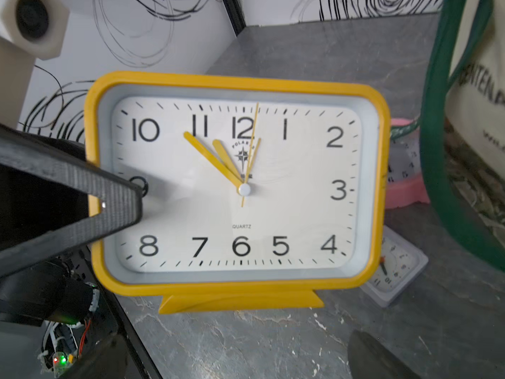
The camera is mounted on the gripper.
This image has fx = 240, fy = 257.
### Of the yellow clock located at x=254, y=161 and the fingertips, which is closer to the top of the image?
the yellow clock located at x=254, y=161

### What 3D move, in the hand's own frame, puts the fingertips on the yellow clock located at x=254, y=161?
right: 0.9cm, then up: 5.1cm, then forward: 6.5cm

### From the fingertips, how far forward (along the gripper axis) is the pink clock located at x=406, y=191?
18.8cm

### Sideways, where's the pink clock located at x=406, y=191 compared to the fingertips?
right: 18.9cm

